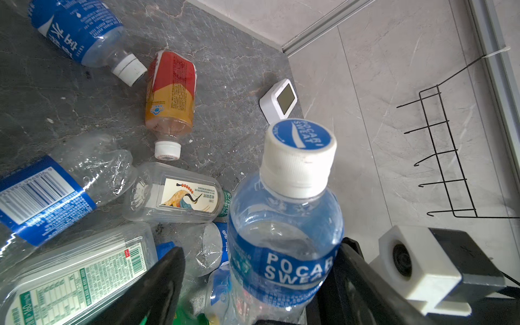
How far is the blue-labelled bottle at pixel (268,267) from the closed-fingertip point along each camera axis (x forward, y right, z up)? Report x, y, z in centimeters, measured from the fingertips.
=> (-1.5, 0.4, 0.5)
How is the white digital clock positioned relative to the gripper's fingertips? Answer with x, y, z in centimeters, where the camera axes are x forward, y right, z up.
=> (36.9, 4.9, 17.8)
